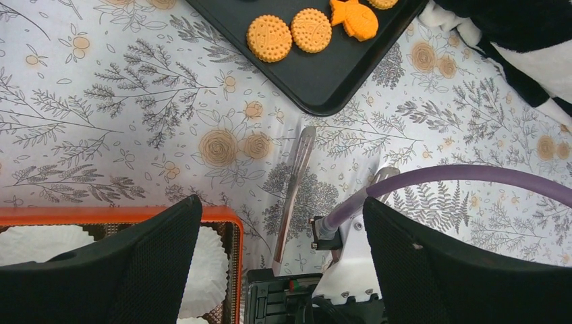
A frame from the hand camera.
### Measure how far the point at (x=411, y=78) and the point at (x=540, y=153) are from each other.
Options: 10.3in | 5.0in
10.3in

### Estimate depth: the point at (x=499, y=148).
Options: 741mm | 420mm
420mm

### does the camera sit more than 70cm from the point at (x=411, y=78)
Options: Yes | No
No

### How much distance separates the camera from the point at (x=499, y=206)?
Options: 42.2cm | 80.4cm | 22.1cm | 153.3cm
42.2cm

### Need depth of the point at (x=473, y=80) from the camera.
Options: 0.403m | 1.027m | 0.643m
0.403m

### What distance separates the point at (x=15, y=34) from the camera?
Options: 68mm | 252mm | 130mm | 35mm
252mm

